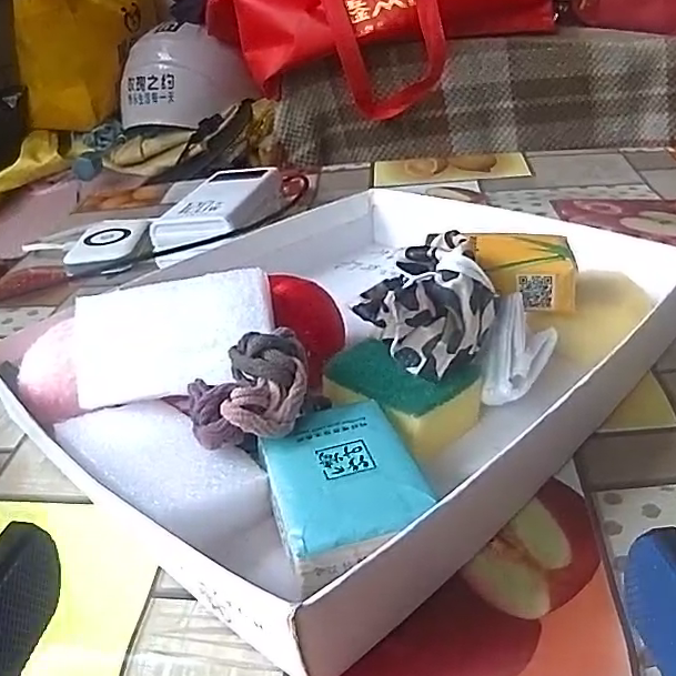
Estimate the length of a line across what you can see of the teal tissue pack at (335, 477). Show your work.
Real size ~ 4.7 cm
Opposite edges: (273, 497), (409, 455)
Apparent size = sqrt((409 - 273)**2 + (497 - 455)**2) = 142 px
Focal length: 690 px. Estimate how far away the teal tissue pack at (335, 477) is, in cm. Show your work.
Distance = focal length * real size / apparent size = 690 * 4.7 / 142 = 22.8 cm
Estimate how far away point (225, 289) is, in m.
0.285
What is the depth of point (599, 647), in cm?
18.2
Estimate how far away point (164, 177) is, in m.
0.861
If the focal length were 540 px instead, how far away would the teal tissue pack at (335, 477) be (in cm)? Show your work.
Distance = focal length * real size / apparent size = 540 * 4.7 / 142 = 17.9 cm
